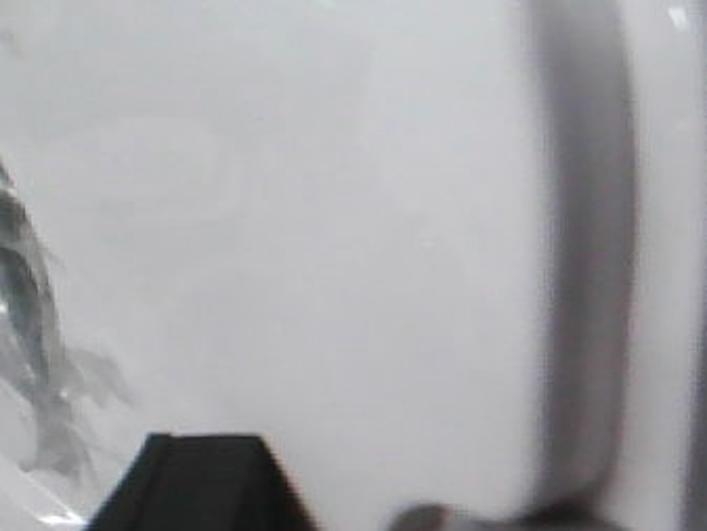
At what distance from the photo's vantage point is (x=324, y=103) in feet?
0.299

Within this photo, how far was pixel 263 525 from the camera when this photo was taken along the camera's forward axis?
10.4 cm

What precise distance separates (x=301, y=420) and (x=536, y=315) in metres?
0.034

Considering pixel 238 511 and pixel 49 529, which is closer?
pixel 238 511

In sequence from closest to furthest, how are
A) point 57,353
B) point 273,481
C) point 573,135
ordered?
point 573,135 → point 273,481 → point 57,353

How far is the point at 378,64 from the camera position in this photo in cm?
8.6

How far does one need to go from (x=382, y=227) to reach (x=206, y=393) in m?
0.033

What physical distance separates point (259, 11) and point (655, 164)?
0.121ft

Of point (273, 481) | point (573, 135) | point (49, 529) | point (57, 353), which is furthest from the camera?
point (49, 529)

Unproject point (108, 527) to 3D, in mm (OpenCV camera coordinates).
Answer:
(-20, 22, 92)

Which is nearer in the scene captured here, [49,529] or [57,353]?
[57,353]

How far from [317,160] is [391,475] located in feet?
0.100

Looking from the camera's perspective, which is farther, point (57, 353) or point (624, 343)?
point (57, 353)

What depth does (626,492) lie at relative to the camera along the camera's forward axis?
0.090 meters

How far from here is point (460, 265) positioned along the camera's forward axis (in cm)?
8.7

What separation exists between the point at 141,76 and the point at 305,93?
2.5cm

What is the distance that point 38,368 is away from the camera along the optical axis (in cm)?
15.7

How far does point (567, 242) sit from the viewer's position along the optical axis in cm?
8.2

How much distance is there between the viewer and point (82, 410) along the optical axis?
6.02 inches

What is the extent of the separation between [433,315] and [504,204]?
1.4cm

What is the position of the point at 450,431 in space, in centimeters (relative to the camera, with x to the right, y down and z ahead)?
(0.9, 1.5, 9.3)

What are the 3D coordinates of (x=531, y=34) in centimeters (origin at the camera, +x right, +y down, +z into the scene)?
(1.3, -1.7, 7.7)

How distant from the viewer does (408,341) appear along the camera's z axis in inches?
3.69
